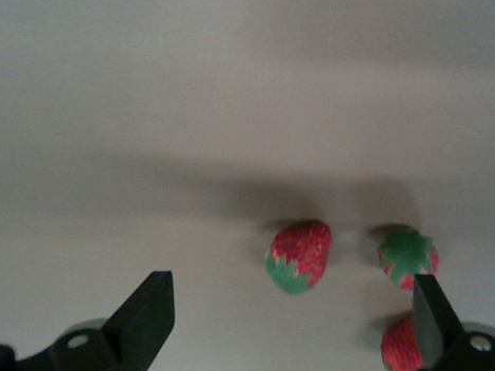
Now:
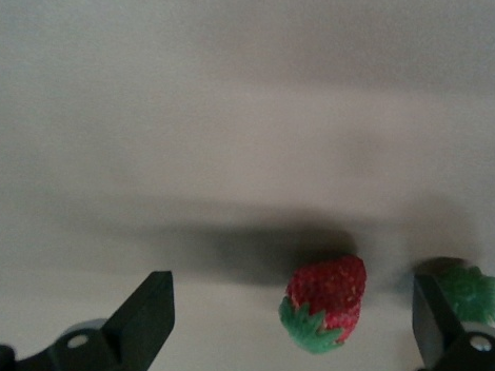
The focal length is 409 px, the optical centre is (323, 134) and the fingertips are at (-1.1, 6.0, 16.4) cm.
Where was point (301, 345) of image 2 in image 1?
[279, 286]
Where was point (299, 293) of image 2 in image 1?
[279, 250]
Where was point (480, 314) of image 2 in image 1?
[413, 263]
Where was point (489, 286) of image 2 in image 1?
[423, 242]
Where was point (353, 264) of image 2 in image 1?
[321, 228]
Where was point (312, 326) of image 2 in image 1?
[287, 273]
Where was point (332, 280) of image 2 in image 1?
[303, 240]
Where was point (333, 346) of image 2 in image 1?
[304, 288]
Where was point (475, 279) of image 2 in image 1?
[413, 238]
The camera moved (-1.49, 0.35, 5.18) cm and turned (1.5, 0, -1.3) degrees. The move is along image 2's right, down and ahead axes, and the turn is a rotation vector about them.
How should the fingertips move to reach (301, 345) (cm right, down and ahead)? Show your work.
In image 1: (279, 286)
Lens distortion: small
With the camera's turn undone = (279, 286) rotated by (-1.5, 0, 1.3) degrees = (275, 297)
Shift in y = 297 - 345 = -48 px
Pixels from centre = 297 - 134 = 163 px
Depth = (focal length × move down - pixels from centre × move ahead) / shift = (409 × 0.35 - 163 × 5.18) / (-48) = (143.15 - 844.34) / (-48) = -701.19 / (-48) = 14.6 cm
Right of the camera = (x - centre x) × depth / focal length = (301 - 323) × 14.6 / 409 = -0.8 cm
Down from the camera = (y - centre y) × depth / focal length = (345 - 134) × 14.6 / 409 = 7.5 cm
From the fingertips = (right, down, depth) - fingertips = (-0.8, 7.5, 14.6) - (-1.1, 6.0, 16.4) = (0.3, 1.5, -1.8) cm
Between the fingers? maybe
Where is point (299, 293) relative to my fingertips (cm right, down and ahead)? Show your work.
In image 1: (279, 250)
Lens distortion: small
With the camera's turn undone = (279, 250) rotated by (-1.5, 0, 1.3) degrees = (276, 261)
Shift in y = 261 - 293 = -32 px
Pixels from centre = 261 - 134 = 127 px
Depth = (focal length × move down - pixels from centre × move ahead) / shift = (409 × 0.35 - 127 × 5.18) / (-32) = (143.15 - 657.86) / (-32) = -514.71 / (-32) = 16.1 cm
Right of the camera = (x - centre x) × depth / focal length = (299 - 323) × 16.1 / 409 = -0.9 cm
Down from the camera = (y - centre y) × depth / focal length = (293 - 134) × 16.1 / 409 = 6.3 cm
From the fingertips = (right, down, depth) - fingertips = (-0.9, 6.3, 16.1) - (-1.1, 6.0, 16.4) = (0.2, 0.3, -0.3) cm
Between the fingers? yes
